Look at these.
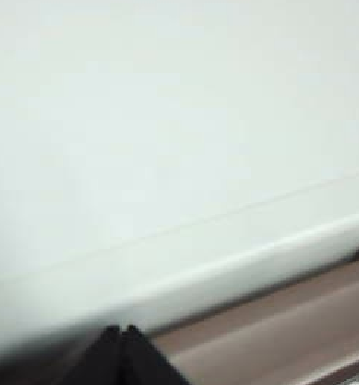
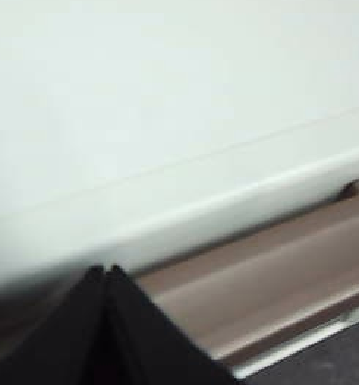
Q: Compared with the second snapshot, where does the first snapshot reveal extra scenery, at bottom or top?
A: top
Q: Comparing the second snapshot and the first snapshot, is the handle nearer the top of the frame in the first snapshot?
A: no
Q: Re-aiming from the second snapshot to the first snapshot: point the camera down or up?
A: up
